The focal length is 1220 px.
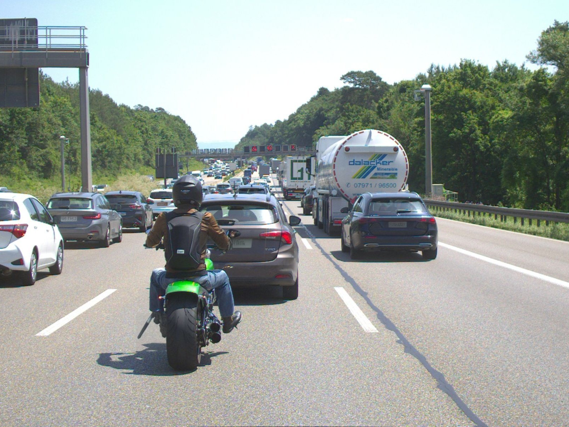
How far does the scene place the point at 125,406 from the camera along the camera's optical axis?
8748 mm

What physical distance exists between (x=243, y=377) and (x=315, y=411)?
1.63 meters

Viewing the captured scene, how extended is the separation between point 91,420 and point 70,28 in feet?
159

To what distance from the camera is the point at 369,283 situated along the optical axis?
20121 millimetres

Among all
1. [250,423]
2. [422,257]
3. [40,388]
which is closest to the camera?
[250,423]

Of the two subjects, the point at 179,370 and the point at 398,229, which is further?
the point at 398,229

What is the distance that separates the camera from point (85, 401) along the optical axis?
9065 millimetres

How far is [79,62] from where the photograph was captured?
54.2 m

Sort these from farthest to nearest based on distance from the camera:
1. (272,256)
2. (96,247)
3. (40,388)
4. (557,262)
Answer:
(96,247) → (557,262) → (272,256) → (40,388)

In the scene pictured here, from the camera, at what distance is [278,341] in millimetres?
12615

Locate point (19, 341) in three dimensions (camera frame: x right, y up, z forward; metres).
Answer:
(-2.69, -1.29, 12.37)

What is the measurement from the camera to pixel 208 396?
906cm

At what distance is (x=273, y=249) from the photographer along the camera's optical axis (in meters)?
16.1

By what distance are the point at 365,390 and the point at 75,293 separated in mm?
9507

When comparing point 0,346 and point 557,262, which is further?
point 557,262

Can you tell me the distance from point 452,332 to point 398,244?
12138mm

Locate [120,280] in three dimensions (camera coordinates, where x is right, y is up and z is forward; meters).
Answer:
(-2.73, -1.11, 20.28)

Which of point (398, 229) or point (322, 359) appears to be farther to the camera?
point (398, 229)

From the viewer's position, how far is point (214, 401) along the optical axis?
29.5ft

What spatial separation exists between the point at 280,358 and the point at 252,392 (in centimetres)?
198

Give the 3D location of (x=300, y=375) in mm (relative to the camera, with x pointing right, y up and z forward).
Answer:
(134, -1347, 10193)

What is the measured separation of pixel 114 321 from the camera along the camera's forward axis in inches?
566

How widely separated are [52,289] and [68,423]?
35.7ft
